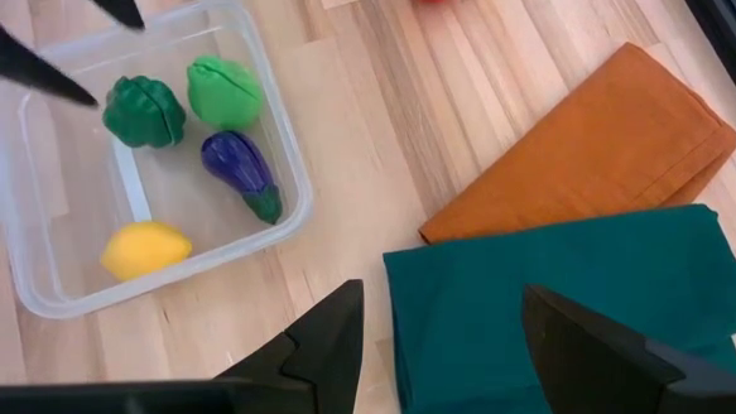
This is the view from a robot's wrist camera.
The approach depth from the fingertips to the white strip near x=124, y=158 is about 21.3 cm.
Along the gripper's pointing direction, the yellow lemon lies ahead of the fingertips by 14.0 cm.
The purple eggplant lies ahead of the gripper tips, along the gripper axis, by 17.8 cm.
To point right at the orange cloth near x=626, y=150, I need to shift 15.9 cm right and 0.5 cm up.
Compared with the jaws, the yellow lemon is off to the left.
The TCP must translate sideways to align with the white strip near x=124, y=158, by 22.1 cm left.
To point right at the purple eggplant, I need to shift 12.3 cm left and 0.3 cm up.
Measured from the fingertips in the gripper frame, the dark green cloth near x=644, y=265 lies 15.6 cm right, 6.4 cm down and 15.8 cm forward.
